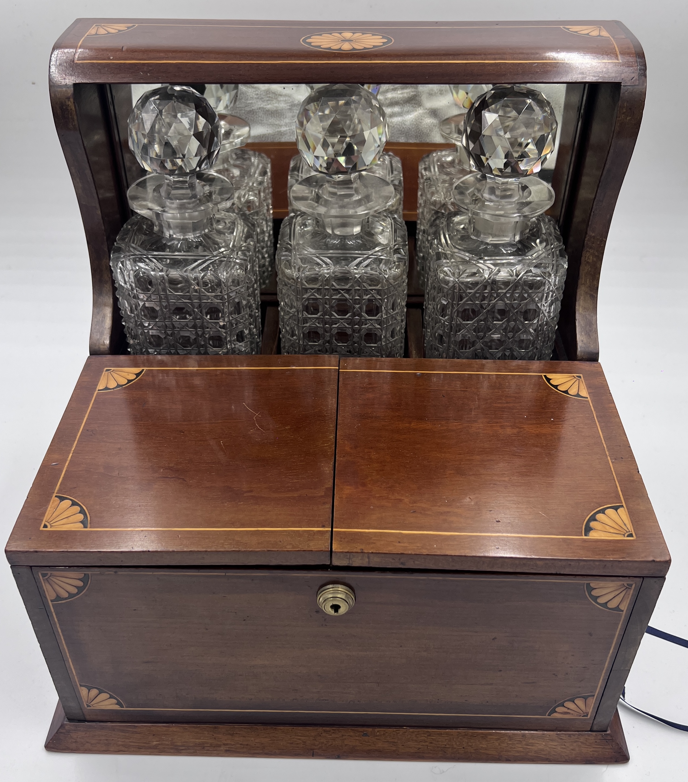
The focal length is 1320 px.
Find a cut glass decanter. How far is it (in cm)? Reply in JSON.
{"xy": [343, 234], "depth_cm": 82.9}
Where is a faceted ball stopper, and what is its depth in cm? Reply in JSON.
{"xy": [510, 131], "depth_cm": 78.2}
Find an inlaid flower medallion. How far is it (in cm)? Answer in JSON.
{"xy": [347, 41], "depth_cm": 78.8}
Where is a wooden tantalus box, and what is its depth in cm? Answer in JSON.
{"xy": [341, 463], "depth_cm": 76.9}
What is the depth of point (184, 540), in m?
0.73
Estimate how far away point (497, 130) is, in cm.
78.3
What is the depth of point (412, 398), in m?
0.81
